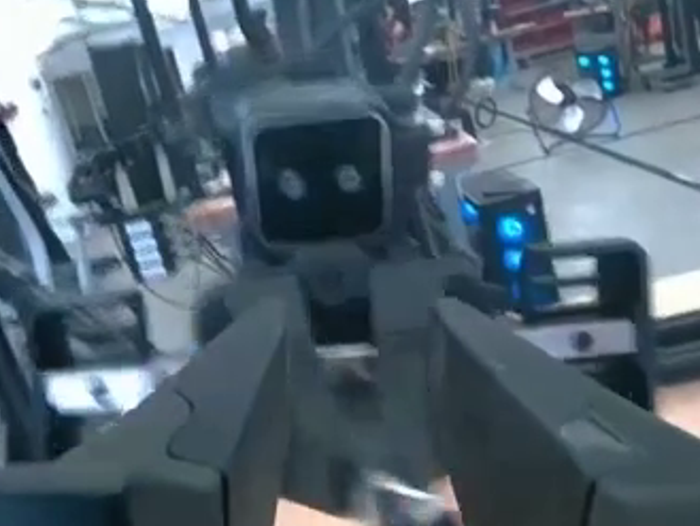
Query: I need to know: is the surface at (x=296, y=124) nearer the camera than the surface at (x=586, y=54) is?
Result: yes
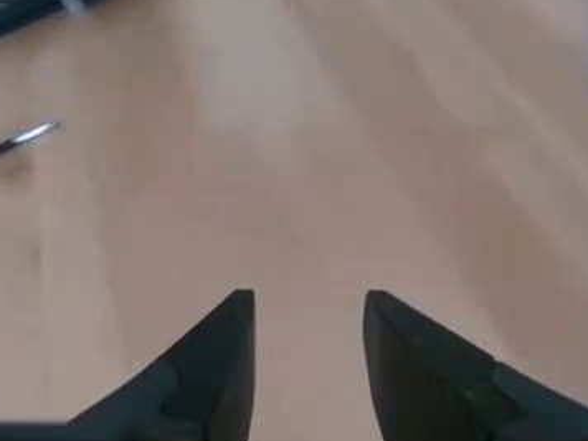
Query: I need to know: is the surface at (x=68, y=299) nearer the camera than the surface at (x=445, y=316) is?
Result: no
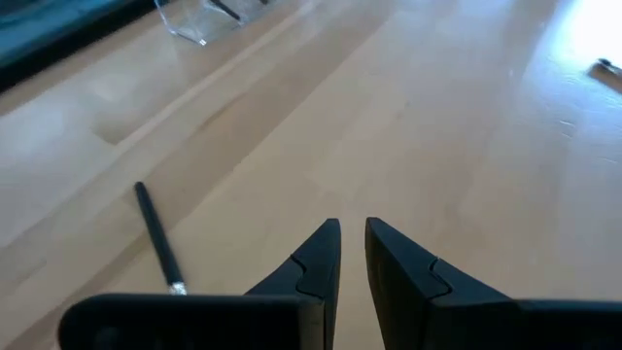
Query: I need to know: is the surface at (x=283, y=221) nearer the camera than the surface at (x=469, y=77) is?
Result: yes
